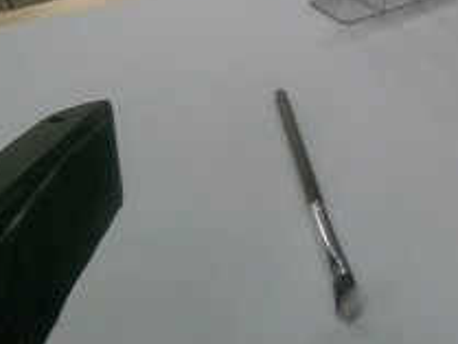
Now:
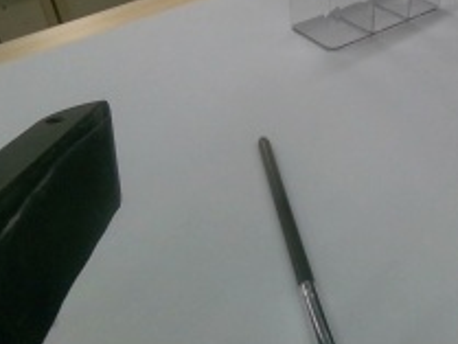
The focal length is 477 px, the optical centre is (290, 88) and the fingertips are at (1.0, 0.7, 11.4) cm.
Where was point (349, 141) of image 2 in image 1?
[360, 101]
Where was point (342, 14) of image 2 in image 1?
out of view
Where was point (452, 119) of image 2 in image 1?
[456, 88]
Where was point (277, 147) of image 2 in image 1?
[293, 102]
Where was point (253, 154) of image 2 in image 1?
[270, 107]
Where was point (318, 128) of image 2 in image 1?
[332, 89]
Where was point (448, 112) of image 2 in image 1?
[452, 82]
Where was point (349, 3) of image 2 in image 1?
out of view
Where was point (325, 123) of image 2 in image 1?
[338, 86]
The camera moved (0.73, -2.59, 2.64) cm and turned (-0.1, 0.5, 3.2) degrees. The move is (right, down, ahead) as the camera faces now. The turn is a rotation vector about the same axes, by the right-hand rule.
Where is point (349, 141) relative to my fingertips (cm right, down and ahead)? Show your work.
In image 1: (360, 101)
Lens distortion: small
With the camera's turn undone = (360, 101) rotated by (0.1, -0.5, -3.2) degrees = (356, 96)
Parallax in y = 96 - 141 = -45 px
Pixels from centre = 96 - 88 = 8 px
Depth = (focal length * move down - pixels from centre * move ahead) / parallax = (477 * (-2.59) - 8 * 2.64) / (-45) = (-1235.43 - 21.12) / (-45) = -1256.55 / (-45) = 27.9 cm
Right of the camera = (x - centre x) * depth / focal length = (349 - 290) * 27.9 / 477 = 3.5 cm
Down from the camera = (y - centre y) * depth / focal length = (141 - 88) * 27.9 / 477 = 3.1 cm
Offset = (right, down, depth) - fingertips = (3.5, 3.1, 27.9) - (1.0, 0.7, 11.4) = (2.5, 2.4, 16.5) cm
Is that point where the fingertips would close? no
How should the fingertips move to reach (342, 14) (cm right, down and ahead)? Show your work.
In image 1: out of view, so can't triangulate
Depth ≈ 35.7 cm
Right of the camera = (x - centre x) * depth / focal length = (342 - 290) * 35.7 / 477 = 3.9 cm
Down from the camera = (y - centre y) * depth / focal length = (14 - 88) * 35.7 / 477 = -5.5 cm
Offset = (right, down, depth) - fingertips = (3.9, -5.5, 35.7) - (1.0, 0.7, 11.4) = (2.9, -6.2, 24.3) cm
Is that point where the fingertips would close? no
